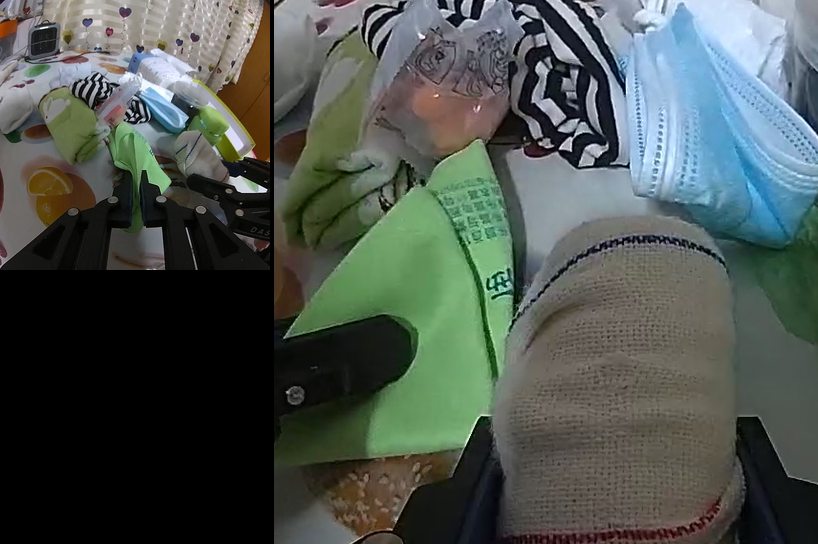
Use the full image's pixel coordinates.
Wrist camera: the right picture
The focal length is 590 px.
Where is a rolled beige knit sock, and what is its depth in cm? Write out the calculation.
Position in the image: (616, 352)
Endpoints: (492, 411), (736, 403)
Apparent size = √((736 - 492)² + (411 - 403)²) = 244 px
Real size ≈ 4.4 cm
Depth = focal length · real size / apparent size = 590 · 4.4 / 244 = 10.6 cm
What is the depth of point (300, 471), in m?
0.150
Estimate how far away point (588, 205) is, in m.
0.190
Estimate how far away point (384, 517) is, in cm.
14.0
